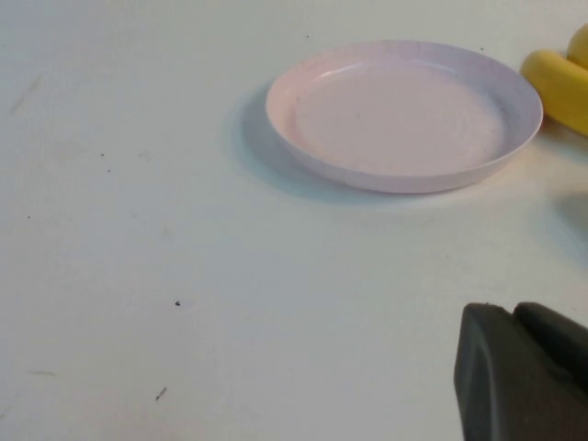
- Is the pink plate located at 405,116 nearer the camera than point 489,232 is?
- no
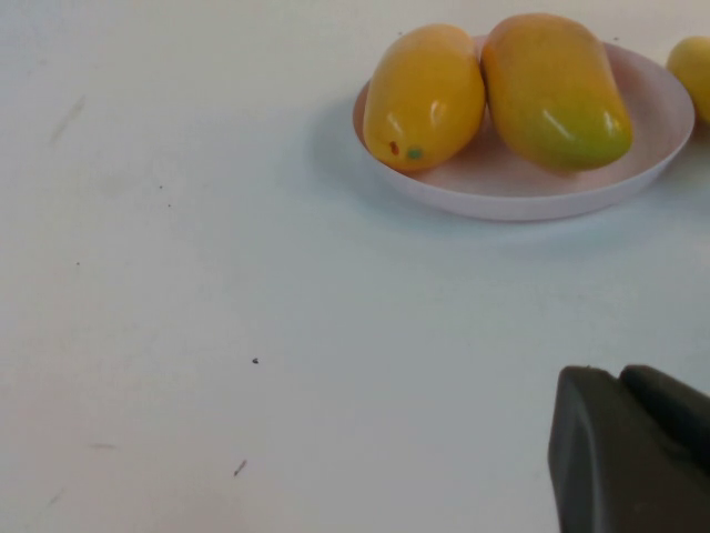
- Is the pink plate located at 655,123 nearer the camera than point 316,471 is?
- no
